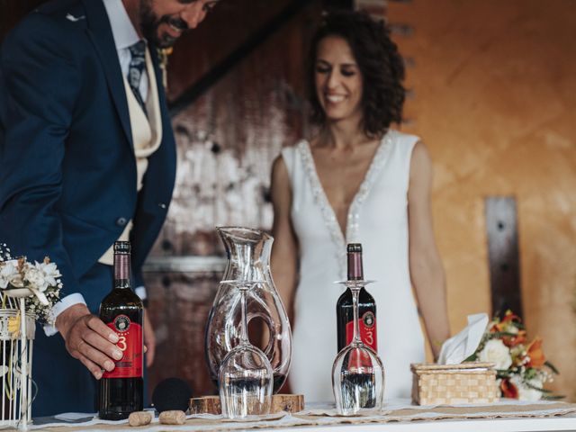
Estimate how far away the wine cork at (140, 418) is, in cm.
138.9
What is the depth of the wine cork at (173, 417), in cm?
139.6
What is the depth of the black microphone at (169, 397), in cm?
160.9
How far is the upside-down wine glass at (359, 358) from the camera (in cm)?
148.8
